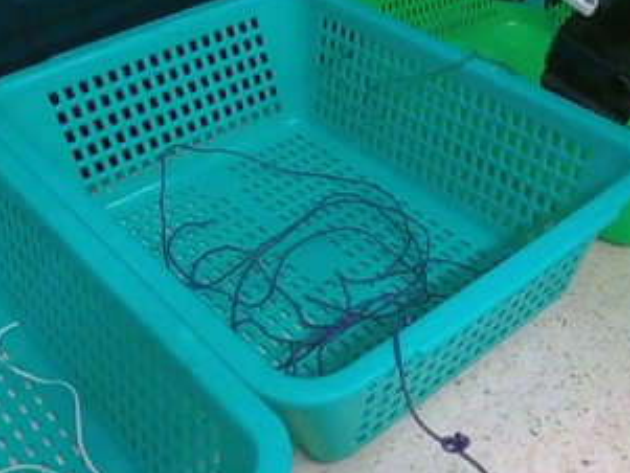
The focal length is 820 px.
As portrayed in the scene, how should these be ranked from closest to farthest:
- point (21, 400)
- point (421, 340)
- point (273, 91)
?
point (421, 340) → point (21, 400) → point (273, 91)

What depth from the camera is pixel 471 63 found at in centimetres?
51.9

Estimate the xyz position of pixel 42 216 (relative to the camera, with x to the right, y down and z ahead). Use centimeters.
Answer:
(-13.2, -0.9, 42.3)

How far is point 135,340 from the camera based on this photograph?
375 mm

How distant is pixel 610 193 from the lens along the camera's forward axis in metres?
0.40

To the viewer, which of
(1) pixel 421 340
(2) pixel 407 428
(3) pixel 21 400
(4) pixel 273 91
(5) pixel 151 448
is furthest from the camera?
(4) pixel 273 91

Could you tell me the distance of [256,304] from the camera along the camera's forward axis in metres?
0.51

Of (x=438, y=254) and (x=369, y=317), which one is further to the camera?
(x=438, y=254)

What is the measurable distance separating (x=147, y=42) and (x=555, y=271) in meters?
0.32

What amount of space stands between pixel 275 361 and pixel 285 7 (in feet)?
0.96

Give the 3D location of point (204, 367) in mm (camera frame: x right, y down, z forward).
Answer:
(-43, 53, 335)

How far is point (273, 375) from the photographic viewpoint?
33.0 cm

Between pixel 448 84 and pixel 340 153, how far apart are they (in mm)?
124

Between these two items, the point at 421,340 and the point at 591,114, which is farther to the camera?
the point at 591,114

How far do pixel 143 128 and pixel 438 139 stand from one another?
0.688ft

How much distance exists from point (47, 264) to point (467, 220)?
0.882 ft

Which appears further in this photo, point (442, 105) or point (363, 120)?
point (363, 120)

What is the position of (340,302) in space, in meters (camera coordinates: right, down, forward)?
(0.017, 0.041, 0.507)

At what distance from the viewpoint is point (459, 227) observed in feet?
1.80

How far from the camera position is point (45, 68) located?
0.55 meters

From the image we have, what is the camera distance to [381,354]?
0.34m

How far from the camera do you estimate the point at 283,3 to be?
0.63 metres

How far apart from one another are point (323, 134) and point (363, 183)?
0.07m
